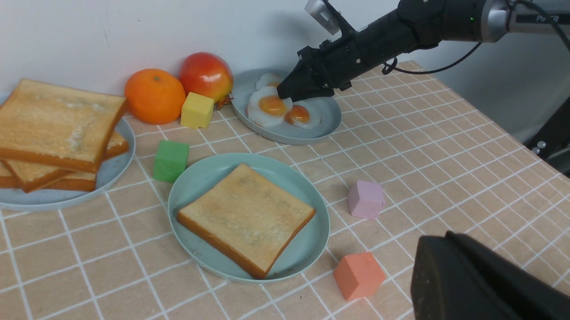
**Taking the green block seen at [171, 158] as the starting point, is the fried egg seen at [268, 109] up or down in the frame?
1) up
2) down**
1

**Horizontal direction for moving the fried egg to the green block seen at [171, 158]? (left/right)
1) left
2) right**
1

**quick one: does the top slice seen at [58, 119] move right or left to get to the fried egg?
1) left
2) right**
2

